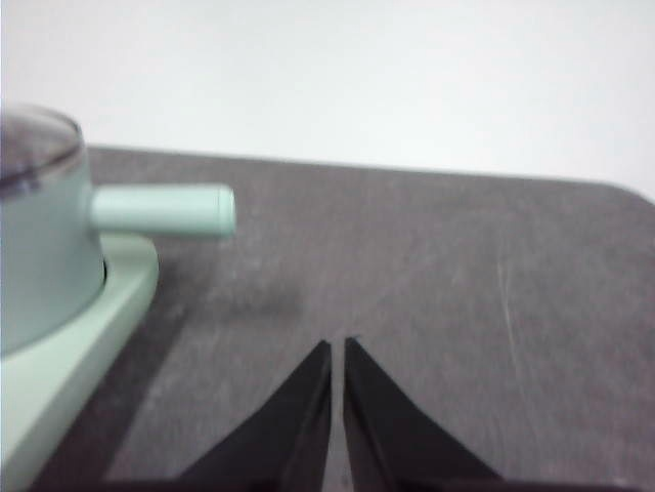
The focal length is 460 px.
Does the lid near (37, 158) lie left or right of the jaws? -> The lid near (37, 158)? left.
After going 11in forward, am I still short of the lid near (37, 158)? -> No
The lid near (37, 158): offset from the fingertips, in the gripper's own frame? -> Go 5.8in left, 1.1in up and 4.9in forward.
